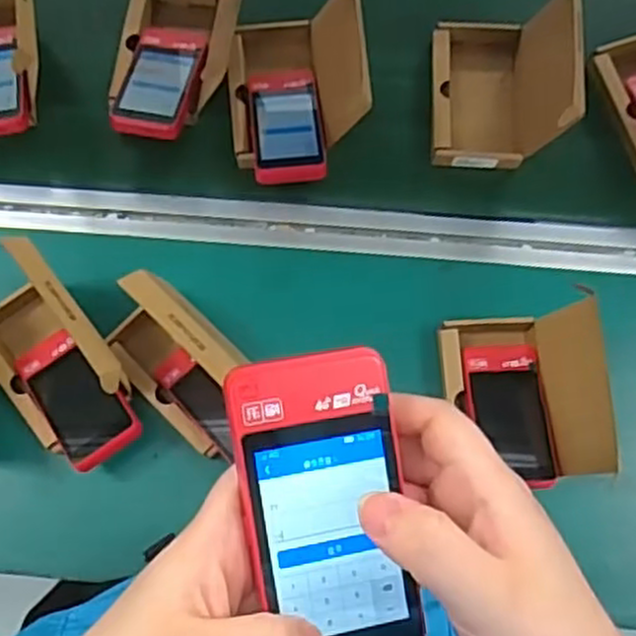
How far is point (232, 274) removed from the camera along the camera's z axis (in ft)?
2.30

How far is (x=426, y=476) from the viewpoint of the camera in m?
0.31

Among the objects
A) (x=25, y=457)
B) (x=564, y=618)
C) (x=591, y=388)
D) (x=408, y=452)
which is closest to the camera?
(x=564, y=618)

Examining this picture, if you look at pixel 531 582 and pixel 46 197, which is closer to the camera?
pixel 531 582

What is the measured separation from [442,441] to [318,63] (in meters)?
0.54

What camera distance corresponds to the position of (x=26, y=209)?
0.73 metres

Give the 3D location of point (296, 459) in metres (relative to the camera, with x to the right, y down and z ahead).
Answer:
(-0.008, 0.054, 0.289)

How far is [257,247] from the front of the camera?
71.5cm

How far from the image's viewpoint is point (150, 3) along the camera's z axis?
0.78 metres

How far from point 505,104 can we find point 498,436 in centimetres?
33.3

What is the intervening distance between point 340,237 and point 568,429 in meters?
0.27

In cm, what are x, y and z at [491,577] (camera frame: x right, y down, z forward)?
(5.8, 8.7, 25.7)

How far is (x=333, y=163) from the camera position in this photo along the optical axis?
0.74 metres

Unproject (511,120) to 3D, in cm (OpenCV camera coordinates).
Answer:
(19.2, -19.7, 77.8)

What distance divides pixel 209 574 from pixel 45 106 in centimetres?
59.9

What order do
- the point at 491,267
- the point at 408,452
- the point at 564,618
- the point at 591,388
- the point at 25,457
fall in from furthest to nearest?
the point at 491,267 > the point at 25,457 > the point at 591,388 > the point at 408,452 > the point at 564,618

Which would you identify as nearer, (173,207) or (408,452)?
(408,452)

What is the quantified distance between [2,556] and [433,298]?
1.439 feet

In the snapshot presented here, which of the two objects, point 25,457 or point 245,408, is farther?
point 25,457

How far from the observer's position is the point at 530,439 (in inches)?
28.71

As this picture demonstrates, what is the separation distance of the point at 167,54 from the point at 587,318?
1.523 ft

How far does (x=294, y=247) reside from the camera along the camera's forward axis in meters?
0.72

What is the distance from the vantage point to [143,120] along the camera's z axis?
701mm
